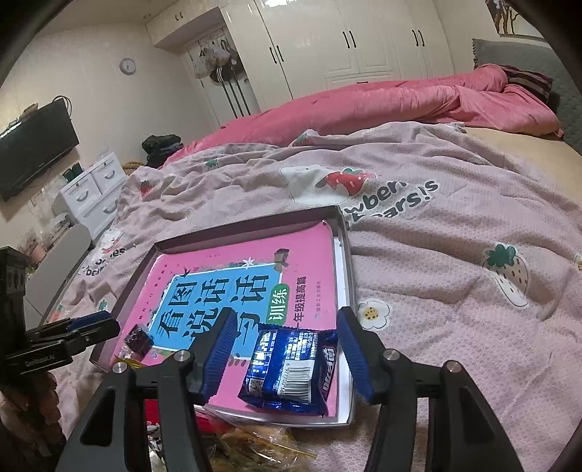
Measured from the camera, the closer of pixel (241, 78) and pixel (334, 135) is pixel (334, 135).
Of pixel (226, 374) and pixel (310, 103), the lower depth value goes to pixel (226, 374).
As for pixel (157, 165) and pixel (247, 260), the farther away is pixel (157, 165).
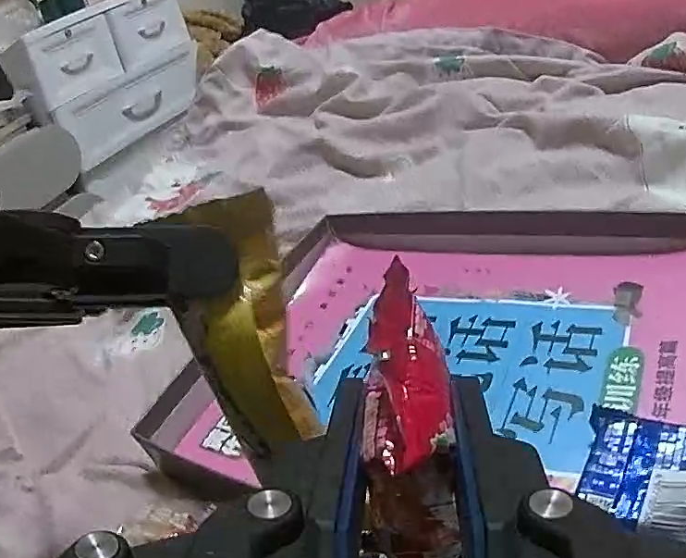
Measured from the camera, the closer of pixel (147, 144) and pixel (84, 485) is pixel (84, 485).
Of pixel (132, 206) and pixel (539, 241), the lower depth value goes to pixel (539, 241).
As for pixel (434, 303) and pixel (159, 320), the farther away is pixel (159, 320).
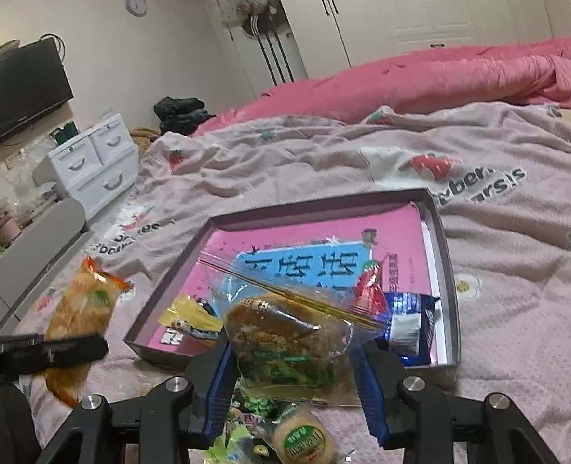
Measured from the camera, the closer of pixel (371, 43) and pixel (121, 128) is pixel (121, 128).
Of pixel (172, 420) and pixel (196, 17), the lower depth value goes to pixel (172, 420).
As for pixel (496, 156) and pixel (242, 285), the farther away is pixel (496, 156).
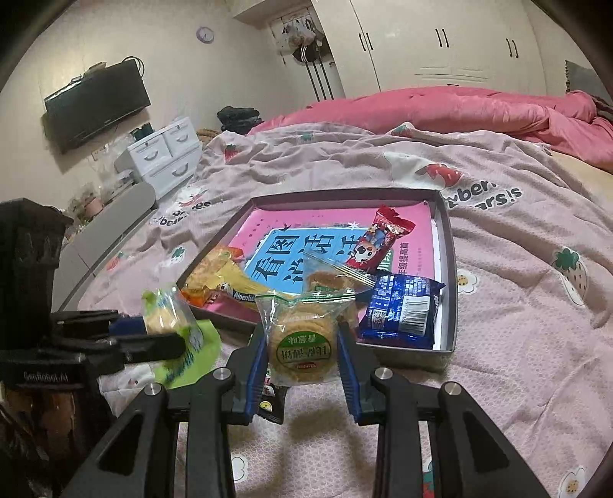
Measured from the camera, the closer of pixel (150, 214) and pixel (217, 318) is pixel (217, 318).
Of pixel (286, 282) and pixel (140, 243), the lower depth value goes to pixel (286, 282).
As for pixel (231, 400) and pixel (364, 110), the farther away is pixel (364, 110).
